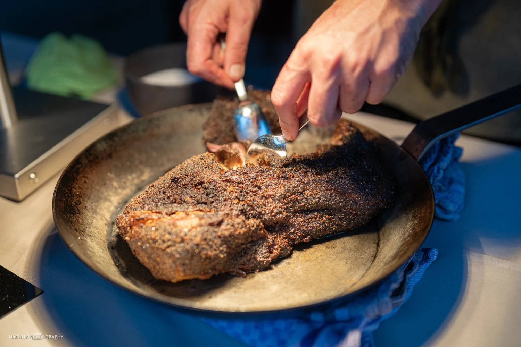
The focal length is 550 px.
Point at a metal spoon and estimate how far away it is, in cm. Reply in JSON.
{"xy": [247, 112], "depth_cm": 61.2}
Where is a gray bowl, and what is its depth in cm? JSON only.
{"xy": [162, 93], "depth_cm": 68.4}
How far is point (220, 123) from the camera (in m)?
0.623
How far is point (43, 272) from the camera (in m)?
0.510
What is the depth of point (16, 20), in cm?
96.4
